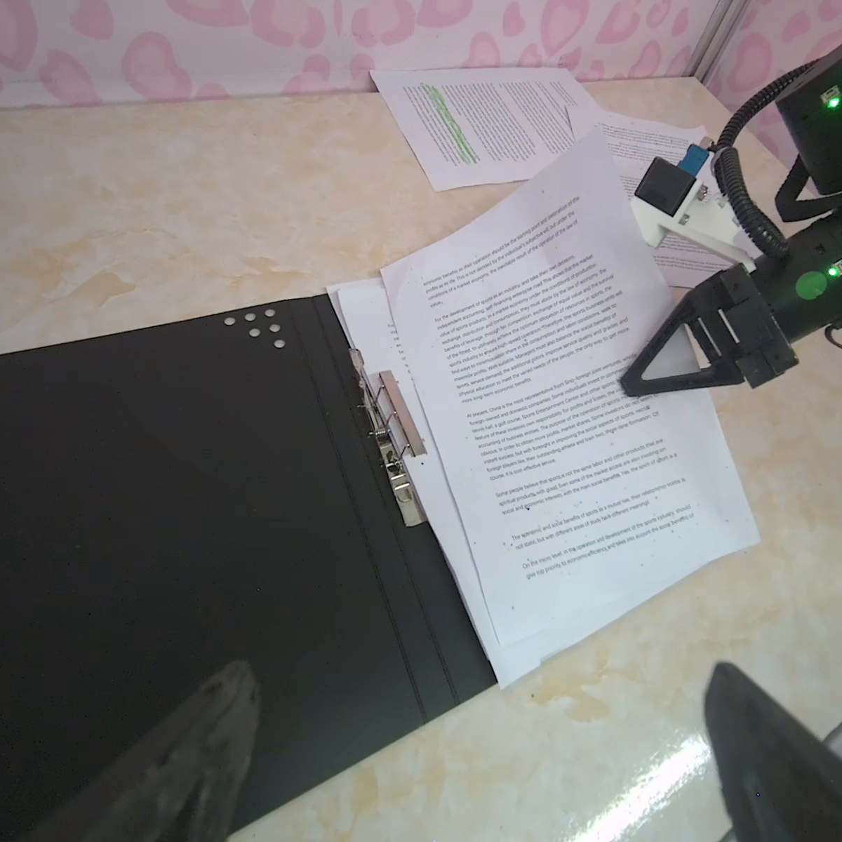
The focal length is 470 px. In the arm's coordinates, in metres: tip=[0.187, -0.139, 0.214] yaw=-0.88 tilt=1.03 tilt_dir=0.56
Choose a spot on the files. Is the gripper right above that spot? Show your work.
Files: pixel (363, 320)
Spot straight below the gripper: (395, 719)
Error right in the picture ≈ -0.047 m
Error up in the picture ≈ 0.265 m
Picture right, in the arm's axes = (cos(yaw), sin(yaw)) = (cos(-0.88), sin(-0.88)) = (0.637, -0.771)
Picture up, in the arm's axes = (-sin(yaw), cos(yaw)) = (0.771, 0.637)
Move = error right × picture right + error up × picture up = -0.047 × (0.637, -0.771) + 0.265 × (0.771, 0.637) = (0.174, 0.205) m
Target = tip + move = (0.187, -0.139) + (0.174, 0.205) = (0.361, 0.066) m
Distance to move = √(0.174² + 0.205²) = 0.269 m
Lined up (within 0.02 m)? 0.269 ≥ 0.02, so no
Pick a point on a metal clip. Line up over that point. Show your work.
Metal clip: pixel (386, 440)
Spot straight below the gripper: (395, 719)
Error right in the picture ≈ -0.019 m
Error up in the picture ≈ 0.164 m
Picture right, in the arm's axes = (cos(yaw), sin(yaw)) = (cos(-0.88), sin(-0.88)) = (0.637, -0.771)
Picture up, in the arm's axes = (-sin(yaw), cos(yaw)) = (0.771, 0.637)
Move = error right × picture right + error up × picture up = -0.019 × (0.637, -0.771) + 0.164 × (0.771, 0.637) = (0.114, 0.119) m
Target = tip + move = (0.187, -0.139) + (0.114, 0.119) = (0.301, -0.020) m
Distance to move = √(0.114² + 0.119²) = 0.165 m
Lined up to begin with (within 0.02 m)? 0.165 ≥ 0.02, so no
